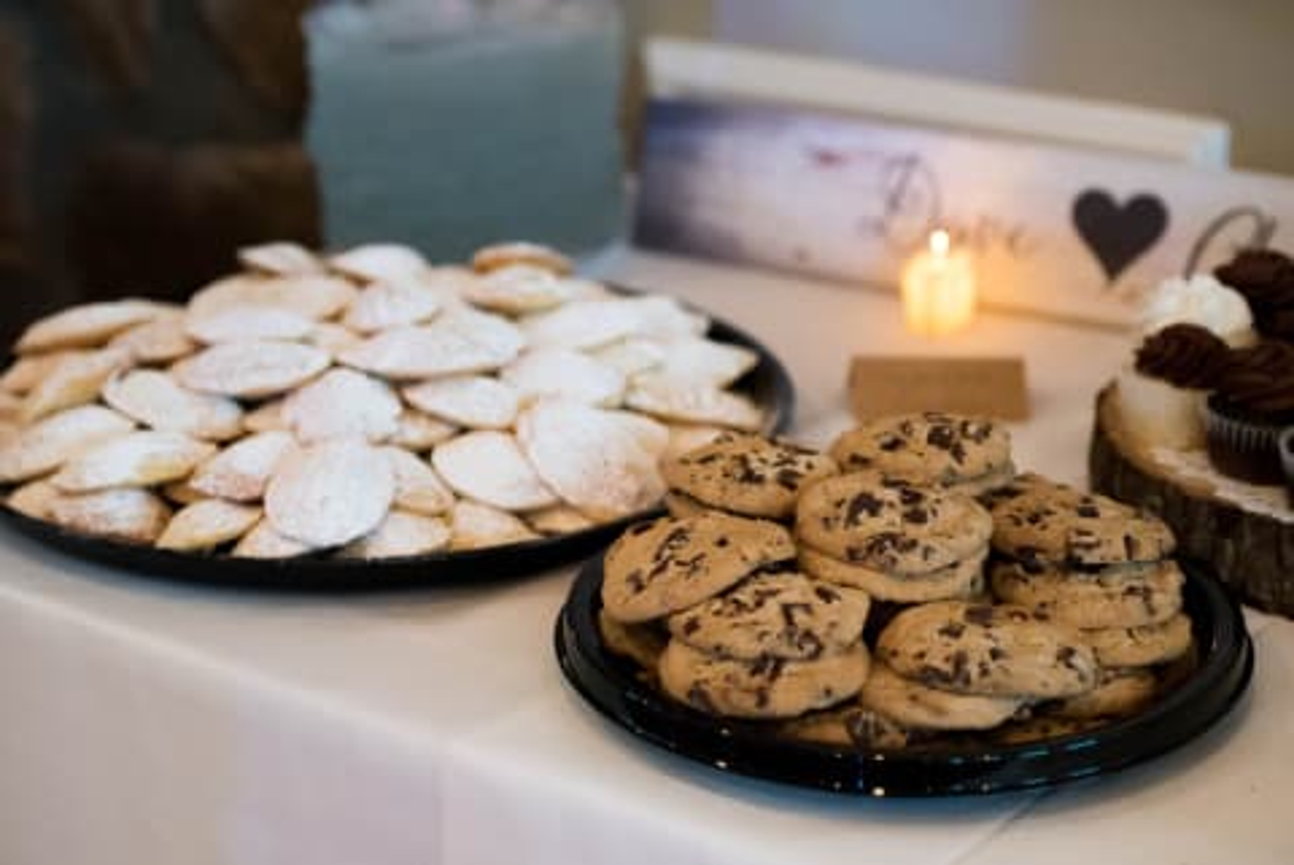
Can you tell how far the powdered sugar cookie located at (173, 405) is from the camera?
approximately 5.0 ft

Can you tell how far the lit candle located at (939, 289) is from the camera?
approximately 5.9 ft

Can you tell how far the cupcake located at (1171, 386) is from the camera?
approximately 4.9 ft

